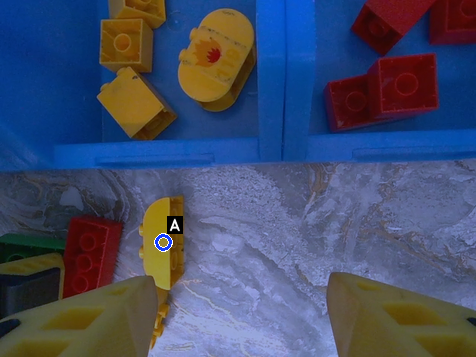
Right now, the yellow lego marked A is 117 mm from the gripper tips.
